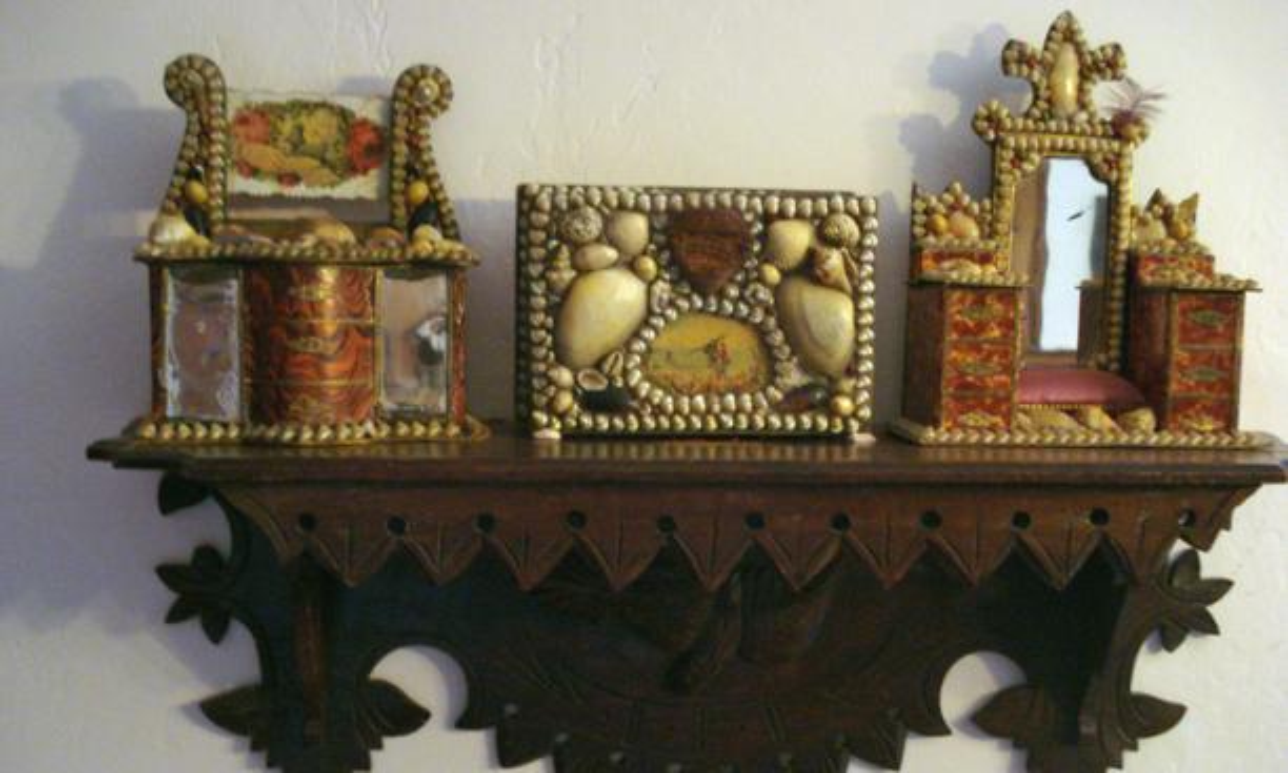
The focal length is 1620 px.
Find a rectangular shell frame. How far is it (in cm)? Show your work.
Position in the image: (693, 310)
Opposite edges: (520, 310), (870, 314)
Size in pixels = √((870 - 520)² + (314 - 310)²) = 350 px
True size ≈ 16.0 cm
Depth = focal length · true size / size in pixels = 1620 · 16.0 / 350 = 74.1 cm
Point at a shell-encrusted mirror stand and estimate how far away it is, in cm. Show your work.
Position in the image: (1068, 283)
Opposite edges: (1051, 26), (1089, 443)
Size in pixels = √((1089 - 1051)² + (443 - 26)²) = 419 px
True size ≈ 20.0 cm
Depth = focal length · true size / size in pixels = 1620 · 20.0 / 419 = 77.3 cm
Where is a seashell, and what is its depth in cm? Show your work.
Position in the image: (817, 325)
Opposite edges: (790, 276), (842, 373)
Size in pixels = √((842 - 790)² + (373 - 276)²) = 110 px
True size ≈ 5.0 cm
Depth = focal length · true size / size in pixels = 1620 · 5.0 / 110 = 73.6 cm
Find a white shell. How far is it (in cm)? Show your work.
Position in the image: (598, 316)
Opposite edges: (560, 361), (634, 274)
Size in pixels = √((634 - 560)² + (361 - 274)²) = 114 px
True size ≈ 5.1 cm
Depth = focal length · true size / size in pixels = 1620 · 5.1 / 114 = 72.5 cm
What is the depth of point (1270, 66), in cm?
83.0
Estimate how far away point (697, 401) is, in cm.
74.1
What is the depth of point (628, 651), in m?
0.809
